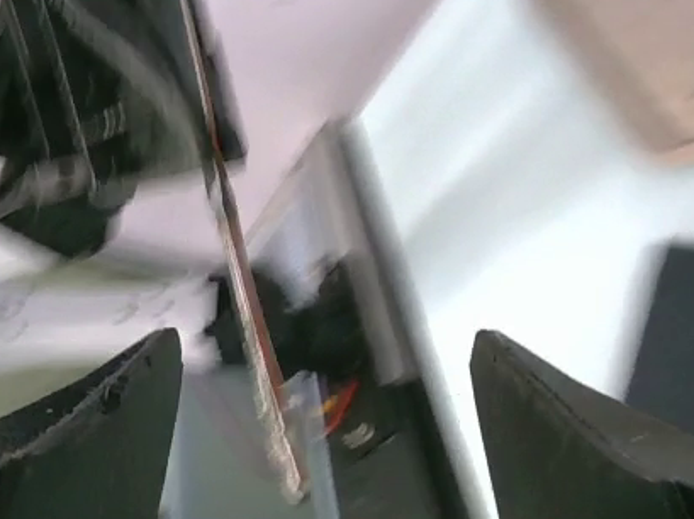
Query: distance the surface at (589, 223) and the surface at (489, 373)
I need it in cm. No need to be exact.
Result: 33 cm
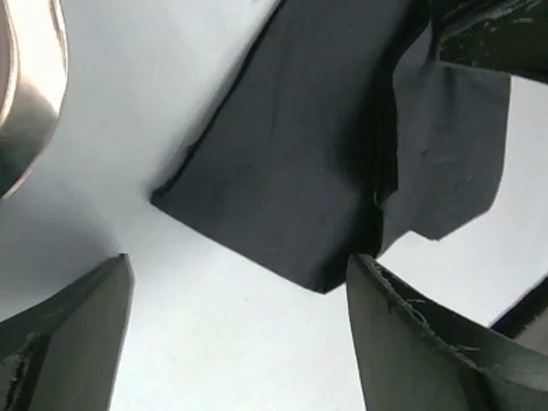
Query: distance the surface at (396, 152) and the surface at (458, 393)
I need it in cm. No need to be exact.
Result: 13 cm
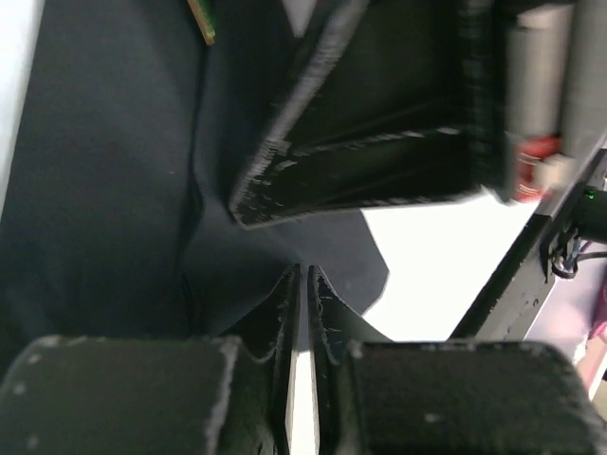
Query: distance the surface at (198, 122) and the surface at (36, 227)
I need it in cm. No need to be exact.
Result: 5 cm
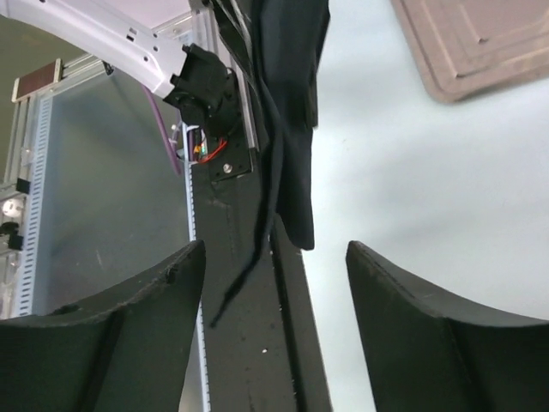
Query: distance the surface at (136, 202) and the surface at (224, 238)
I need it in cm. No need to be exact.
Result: 19 cm
